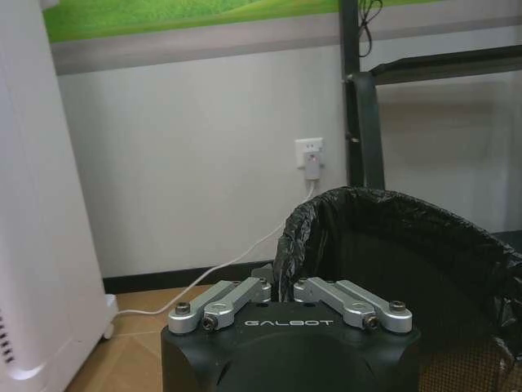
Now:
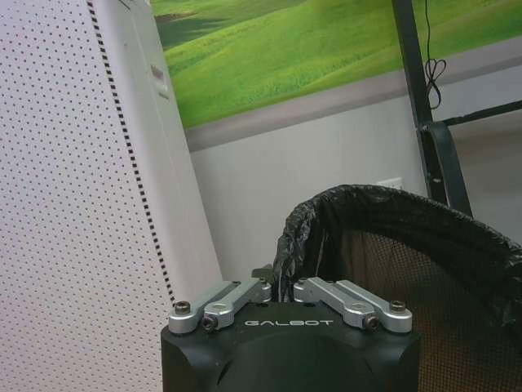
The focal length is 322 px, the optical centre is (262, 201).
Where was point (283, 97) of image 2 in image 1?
[198, 22]
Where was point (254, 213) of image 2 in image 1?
[151, 159]
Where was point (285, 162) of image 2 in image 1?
[194, 102]
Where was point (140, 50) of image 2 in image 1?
out of view
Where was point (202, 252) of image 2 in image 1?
[54, 189]
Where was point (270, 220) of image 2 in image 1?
[170, 169]
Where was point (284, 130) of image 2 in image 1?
[196, 63]
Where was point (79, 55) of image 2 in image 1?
out of view
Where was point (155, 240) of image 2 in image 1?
out of view
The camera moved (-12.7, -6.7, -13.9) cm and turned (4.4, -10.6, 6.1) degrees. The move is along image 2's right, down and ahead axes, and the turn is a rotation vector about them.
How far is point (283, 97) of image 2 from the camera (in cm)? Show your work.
Match in image 1: (198, 22)
Lens distortion: small
With the camera's turn undone = (198, 22) rotated by (-4.4, 10.6, -6.1) degrees = (243, 61)
Disparity in x = 243 - 283 = -40 px
Pixels from centre = 243 - 262 = -19 px
Depth = (focal length * move right - pixels from centre * move ahead) / disparity = (322 * (-12.7) - (-19) * (-13.9)) / (-40) = (-4089.4 - 264.1) / (-40) = -4353.5 / (-40) = 108.8 cm
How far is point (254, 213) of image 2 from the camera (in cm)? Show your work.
Match in image 1: (151, 159)
Lens distortion: small
With the camera's turn undone = (151, 159) rotated by (-4.4, 10.6, -6.1) degrees = (212, 194)
Disparity in x = 212 - 254 = -42 px
Pixels from centre = 212 - 262 = -50 px
Depth = (focal length * move right - pixels from centre * move ahead) / disparity = (322 * (-12.7) - (-50) * (-13.9)) / (-42) = (-4089.4 - 695) / (-42) = -4784.4 / (-42) = 113.9 cm
